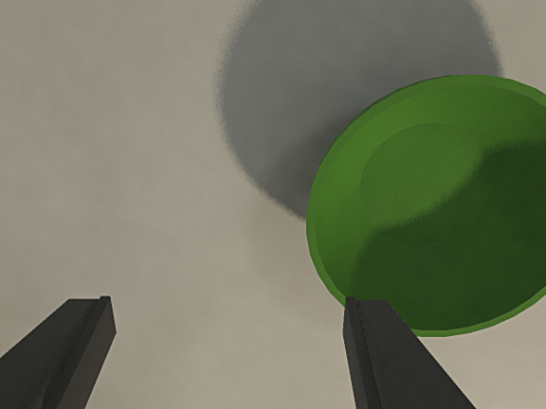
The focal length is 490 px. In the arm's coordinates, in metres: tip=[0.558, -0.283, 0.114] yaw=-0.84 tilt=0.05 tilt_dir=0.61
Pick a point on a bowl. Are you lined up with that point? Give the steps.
Bowl: pixel (453, 203)
Spot straight below the gripper: (246, 176)
Error right in the picture ≈ 0.081 m
Error up in the picture ≈ -0.010 m
Picture right, in the arm's axes = (cos(yaw), sin(yaw)) = (cos(-0.84), sin(-0.84)) = (0.667, -0.745)
Picture up, in the arm's axes = (-sin(yaw), cos(yaw)) = (0.745, 0.667)
Move = error right × picture right + error up × picture up = 0.081 × (0.667, -0.745) + (-0.010) × (0.745, 0.667) = (0.047, -0.067) m
Goal = tip + move = (0.558, -0.283) + (0.047, -0.067) = (0.605, -0.350) m
Length of the move = √(0.047² + (-0.067)²) = 0.082 m
Lined up (within 0.02 m)? 0.082 ≥ 0.02, so no
